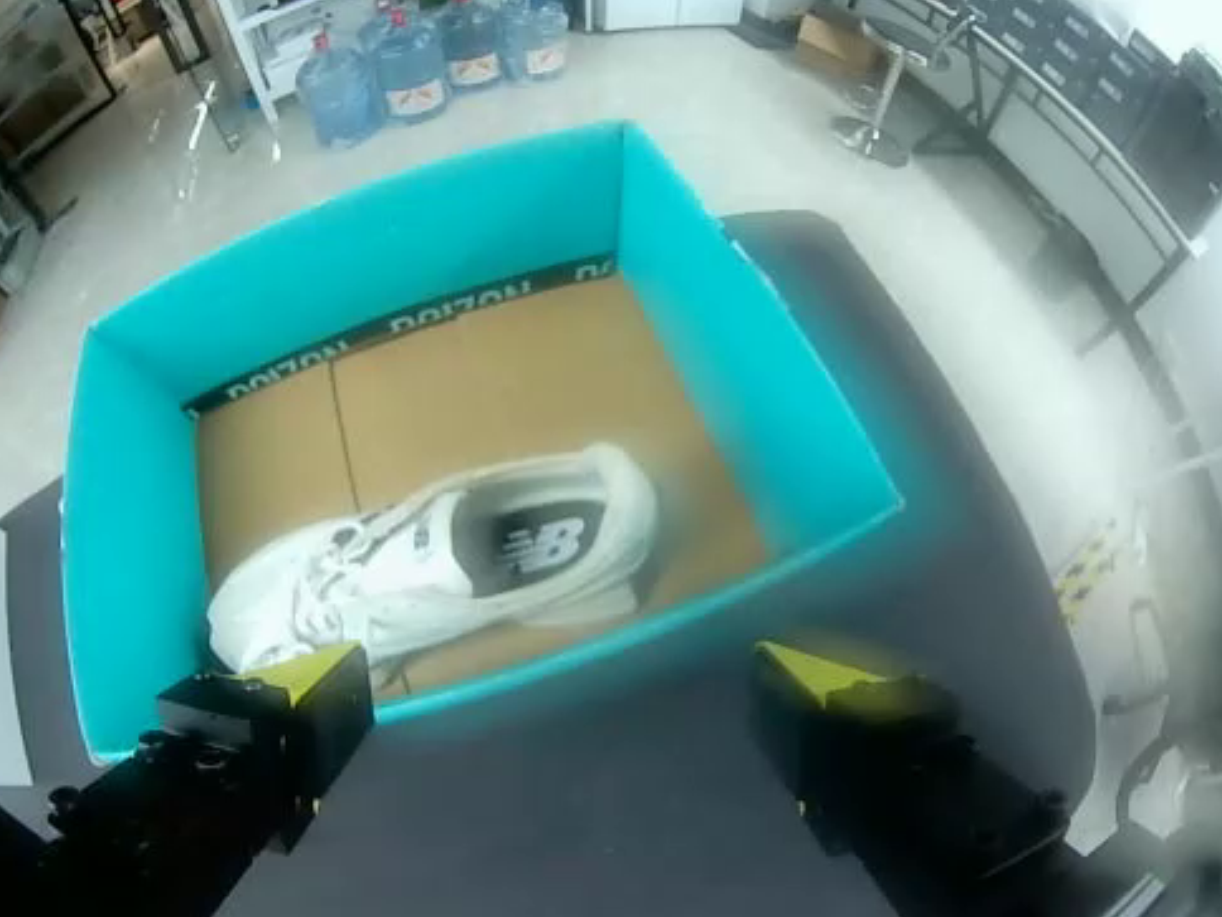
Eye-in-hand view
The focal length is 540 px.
**For my lab report, what is the width of the white sneaker?
[1] 7 cm
[2] 15 cm**
[1]

